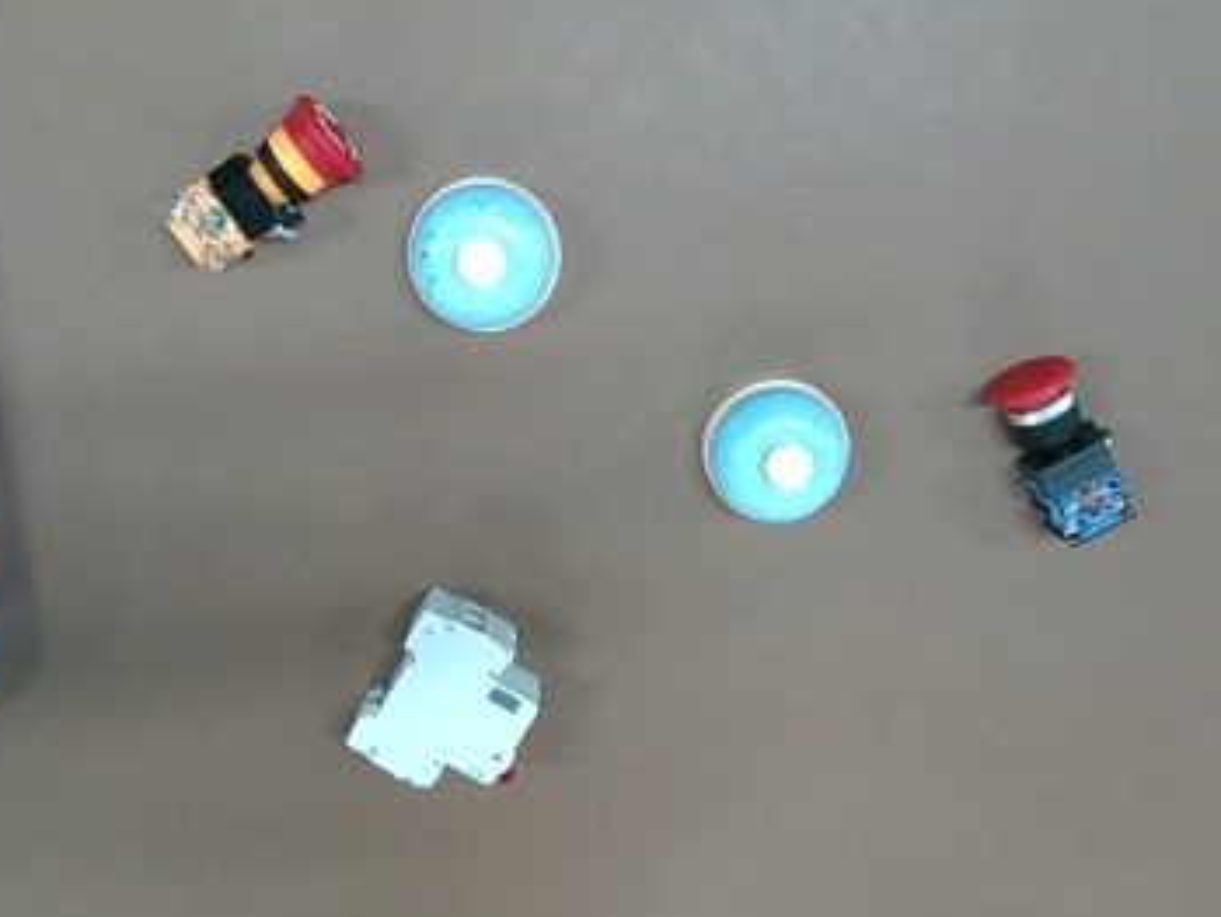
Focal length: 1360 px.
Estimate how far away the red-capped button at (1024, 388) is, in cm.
56.4
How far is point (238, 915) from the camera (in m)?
0.653
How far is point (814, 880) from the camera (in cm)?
66.0
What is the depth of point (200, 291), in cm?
57.7
